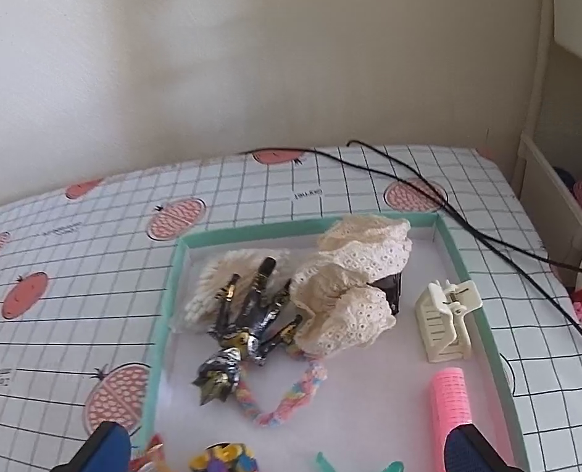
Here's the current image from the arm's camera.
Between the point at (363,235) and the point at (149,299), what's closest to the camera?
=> The point at (363,235)
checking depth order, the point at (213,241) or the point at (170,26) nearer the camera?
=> The point at (213,241)
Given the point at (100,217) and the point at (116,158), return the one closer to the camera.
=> The point at (100,217)
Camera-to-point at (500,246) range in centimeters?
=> 32.4 centimetres
